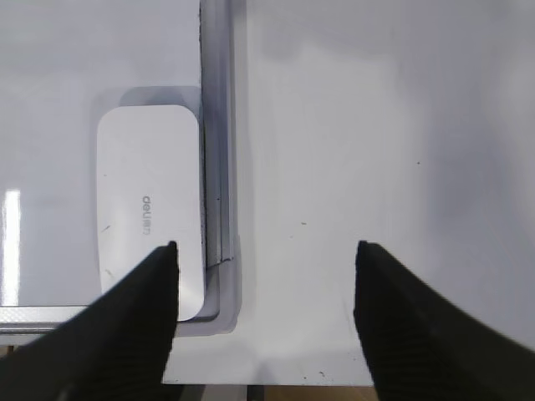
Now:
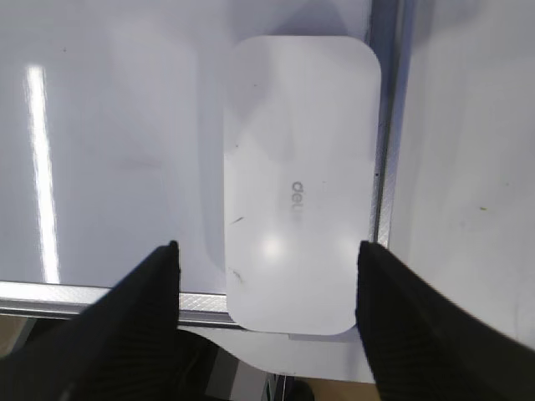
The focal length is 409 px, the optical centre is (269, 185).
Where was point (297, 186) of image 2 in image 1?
[146, 199]
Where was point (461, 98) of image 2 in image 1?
[272, 145]
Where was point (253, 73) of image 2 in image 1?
[115, 128]
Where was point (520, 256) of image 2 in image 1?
[336, 256]
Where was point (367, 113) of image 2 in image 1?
[189, 148]
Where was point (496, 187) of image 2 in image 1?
[308, 205]
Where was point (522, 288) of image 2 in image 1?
[344, 283]
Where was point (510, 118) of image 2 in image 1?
[307, 156]
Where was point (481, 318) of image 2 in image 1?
[320, 312]
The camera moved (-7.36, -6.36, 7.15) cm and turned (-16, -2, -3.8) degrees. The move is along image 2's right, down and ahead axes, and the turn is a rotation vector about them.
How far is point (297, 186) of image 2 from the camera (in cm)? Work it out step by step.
Same point in image 1: (146, 199)
Lens distortion: small
With the camera's turn undone = (146, 199) rotated by (16, 2, 3.8) degrees = (161, 75)
Shift in x = 161 - 297 = -136 px
Pixels from centre = 161 - 269 = -108 px
Depth = (focal length * move right - pixels from centre * move ahead) / shift = (409 * (-7.36) - (-108) * 7.15) / (-136) = (-3010.24 - (-772.2)) / (-136) = -2238.04 / (-136) = 16.5 cm
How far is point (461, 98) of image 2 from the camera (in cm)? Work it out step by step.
Same point in image 1: (272, 145)
Lens distortion: small
With the camera's turn undone = (272, 145) rotated by (16, 2, 3.8) degrees = (294, 24)
Shift in x = 294 - 461 = -167 px
Pixels from centre = 294 - 269 = 25 px
Depth = (focal length * move right - pixels from centre * move ahead) / shift = (409 * (-7.36) - 25 * 7.15) / (-167) = (-3010.24 - 178.75) / (-167) = -3188.99 / (-167) = 19.1 cm
